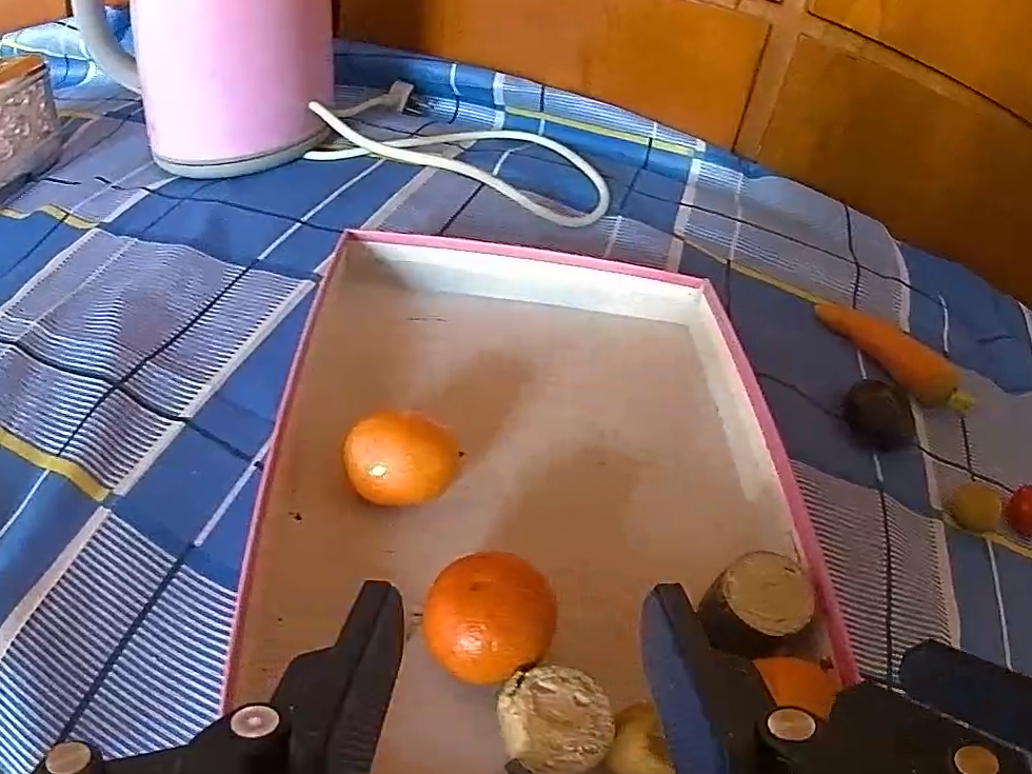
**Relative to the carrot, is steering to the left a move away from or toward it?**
away from

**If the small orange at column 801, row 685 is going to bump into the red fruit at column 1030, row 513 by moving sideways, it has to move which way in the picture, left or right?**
right

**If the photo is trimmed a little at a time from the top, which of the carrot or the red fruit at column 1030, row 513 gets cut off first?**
the carrot

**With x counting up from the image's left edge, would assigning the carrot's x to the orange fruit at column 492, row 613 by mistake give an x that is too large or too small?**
too large

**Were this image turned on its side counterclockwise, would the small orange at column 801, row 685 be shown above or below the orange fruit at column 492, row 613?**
above

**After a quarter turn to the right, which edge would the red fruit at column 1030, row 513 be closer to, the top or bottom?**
bottom

